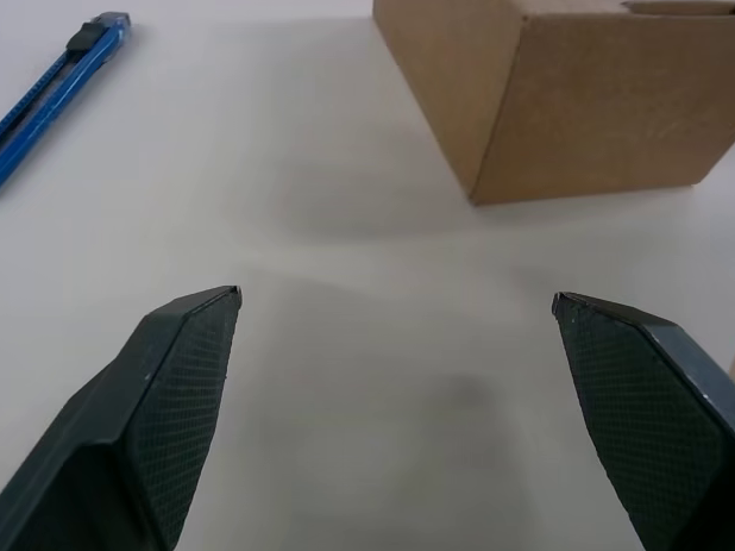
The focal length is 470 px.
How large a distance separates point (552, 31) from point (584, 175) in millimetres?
59

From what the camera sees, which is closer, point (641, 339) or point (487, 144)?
point (641, 339)

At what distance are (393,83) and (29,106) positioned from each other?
0.453 feet

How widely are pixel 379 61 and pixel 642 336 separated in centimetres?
17.8

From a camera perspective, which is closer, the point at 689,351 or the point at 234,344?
the point at 689,351

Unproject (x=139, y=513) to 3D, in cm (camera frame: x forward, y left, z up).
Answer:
(6.0, 2.9, -3.1)

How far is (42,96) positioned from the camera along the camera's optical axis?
170 mm

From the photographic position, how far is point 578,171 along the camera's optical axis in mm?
152

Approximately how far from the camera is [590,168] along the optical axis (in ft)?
0.50

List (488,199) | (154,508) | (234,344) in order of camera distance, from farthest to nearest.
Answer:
(488,199), (234,344), (154,508)

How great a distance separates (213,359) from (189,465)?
0.02 metres

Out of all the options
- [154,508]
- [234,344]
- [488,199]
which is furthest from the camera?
[488,199]

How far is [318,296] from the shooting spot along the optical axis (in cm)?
12.5

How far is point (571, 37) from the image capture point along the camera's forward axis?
110mm

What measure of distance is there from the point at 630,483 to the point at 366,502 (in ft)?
0.15

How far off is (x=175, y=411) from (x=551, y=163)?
0.13 m

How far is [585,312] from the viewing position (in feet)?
0.29

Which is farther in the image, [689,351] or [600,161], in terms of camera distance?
[600,161]

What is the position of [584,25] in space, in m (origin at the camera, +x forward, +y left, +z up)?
(0.108, -0.051, 0.058)

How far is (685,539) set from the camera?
0.06m

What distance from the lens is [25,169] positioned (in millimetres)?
153

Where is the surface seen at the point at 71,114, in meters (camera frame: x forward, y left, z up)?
(0.173, 0.110, 0.060)

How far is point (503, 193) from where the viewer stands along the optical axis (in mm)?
153
